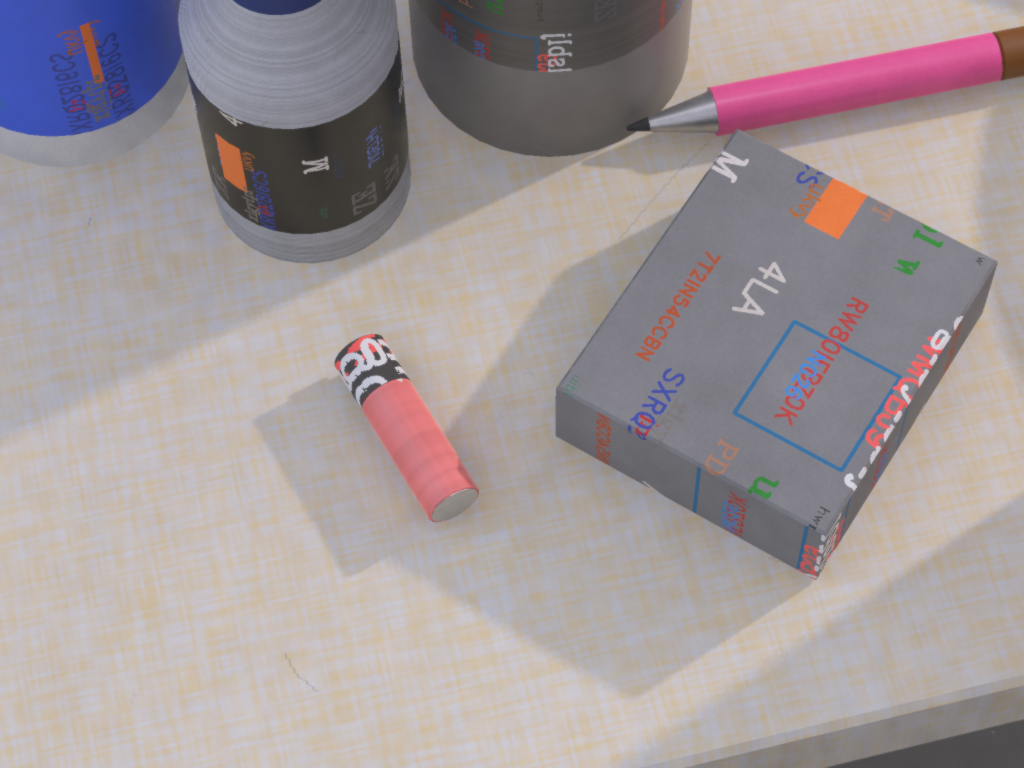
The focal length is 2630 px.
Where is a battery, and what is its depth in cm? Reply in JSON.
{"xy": [406, 428], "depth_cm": 65.0}
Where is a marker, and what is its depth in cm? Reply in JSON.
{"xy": [845, 85], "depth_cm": 69.7}
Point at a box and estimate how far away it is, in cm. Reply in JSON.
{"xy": [773, 351], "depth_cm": 64.3}
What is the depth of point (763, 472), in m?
0.63
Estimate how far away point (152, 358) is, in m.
0.68
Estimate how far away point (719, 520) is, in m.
0.65
